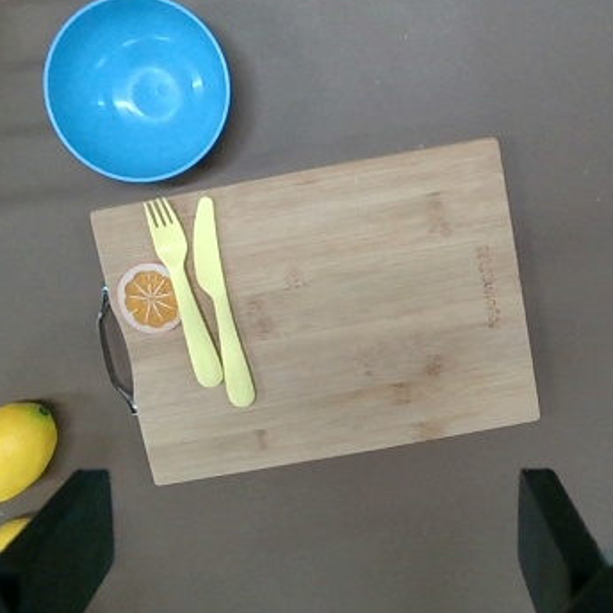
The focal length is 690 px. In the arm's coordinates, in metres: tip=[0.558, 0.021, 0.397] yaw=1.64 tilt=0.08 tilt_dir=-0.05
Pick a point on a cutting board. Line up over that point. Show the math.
Cutting board: pixel (373, 268)
Spot straight below the gripper: (351, 221)
Offset right in the picture ≈ 0.015 m
Offset up in the picture ≈ -0.038 m
Picture right, in the arm's axes = (cos(yaw), sin(yaw)) = (cos(1.64), sin(1.64)) = (-0.069, 0.998)
Picture up, in the arm's axes = (-sin(yaw), cos(yaw)) = (-0.998, -0.069)
Move = offset right × picture right + offset up × picture up = 0.015 × (-0.069, 0.998) + (-0.038) × (-0.998, -0.069) = (0.037, 0.018) m
Target = tip + move = (0.558, 0.021) + (0.037, 0.018) = (0.595, 0.039) m
Length of the move = √(0.037² + 0.018²) = 0.041 m
Lined up before the move (within 0.02 m)? 0.041 ≥ 0.02, so no
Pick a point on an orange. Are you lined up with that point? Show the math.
Orange: pixel (147, 300)
Spot straight below the gripper: (351, 221)
Offset right in the picture ≈ -0.167 m
Offset up in the picture ≈ -0.060 m
Picture right, in the arm's axes = (cos(yaw), sin(yaw)) = (cos(1.64), sin(1.64)) = (-0.069, 0.998)
Picture up, in the arm's axes = (-sin(yaw), cos(yaw)) = (-0.998, -0.069)
Move = offset right × picture right + offset up × picture up = -0.167 × (-0.069, 0.998) + (-0.060) × (-0.998, -0.069) = (0.071, -0.163) m
Target = tip + move = (0.558, 0.021) + (0.071, -0.163) = (0.629, -0.142) m
Length of the move = √(0.071² + (-0.163)²) = 0.178 m
Lined up (within 0.02 m)? 0.178 ≥ 0.02, so no
